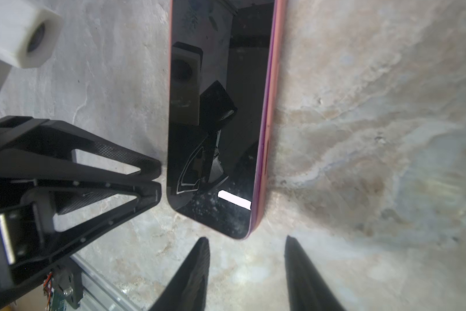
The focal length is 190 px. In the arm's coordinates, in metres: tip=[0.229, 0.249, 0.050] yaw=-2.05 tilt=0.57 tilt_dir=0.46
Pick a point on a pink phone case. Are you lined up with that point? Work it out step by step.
Pink phone case: at (258, 200)
Where the gripper would land: (271, 211)
Gap right in the image ≈ -0.004 m
Gap up in the image ≈ 0.012 m
Image right, in the arm's axes = (cos(yaw), sin(yaw)) = (cos(-2.05), sin(-2.05)) = (-0.461, -0.887)
Image up, in the arm's axes = (-sin(yaw), cos(yaw)) = (0.887, -0.461)
Move = gap right · image right + gap up · image up = -0.004 · (-0.461, -0.887) + 0.012 · (0.887, -0.461) = (0.012, -0.002) m
Target = tip + move = (0.229, 0.249) + (0.012, -0.002) = (0.241, 0.247) m
Distance to move = √(0.012² + (-0.002)²) = 0.012 m
Lined up (within 0.02 m)? 0.012 < 0.02, so yes
